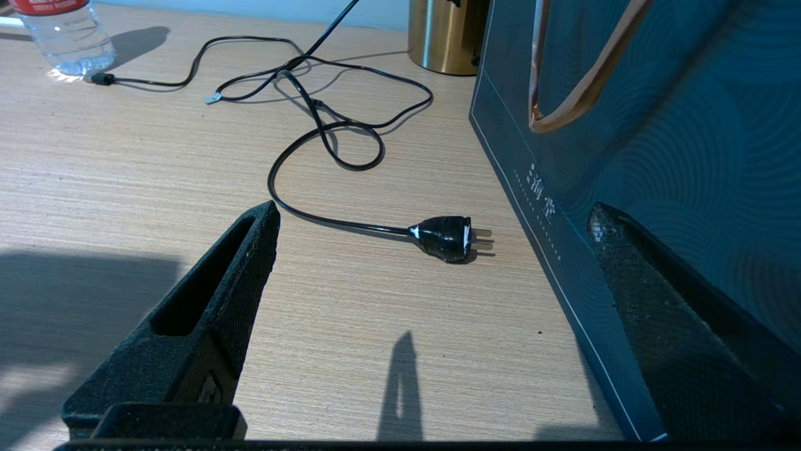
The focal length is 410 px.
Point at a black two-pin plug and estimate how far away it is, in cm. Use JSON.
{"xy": [443, 235], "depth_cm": 28.7}
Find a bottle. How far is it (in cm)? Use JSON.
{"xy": [71, 38], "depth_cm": 42.0}
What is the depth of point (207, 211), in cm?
31.7
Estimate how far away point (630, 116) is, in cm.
19.5
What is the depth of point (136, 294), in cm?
26.2
